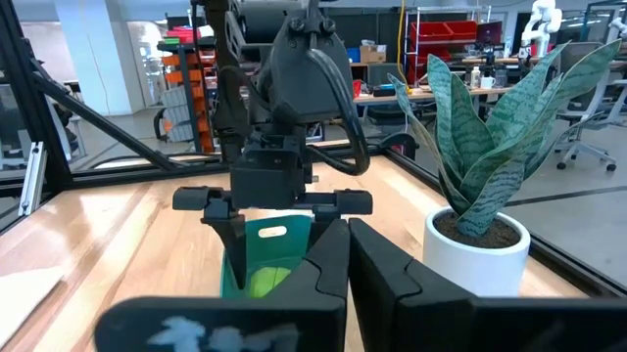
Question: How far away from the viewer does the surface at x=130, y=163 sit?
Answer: ~75.5 centimetres

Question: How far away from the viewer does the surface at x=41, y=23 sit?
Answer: ~445.9 centimetres

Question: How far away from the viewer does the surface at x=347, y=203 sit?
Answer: ~28.5 centimetres

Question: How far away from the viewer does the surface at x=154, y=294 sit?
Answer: ~35.2 centimetres

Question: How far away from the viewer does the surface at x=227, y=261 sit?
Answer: ~31.1 centimetres

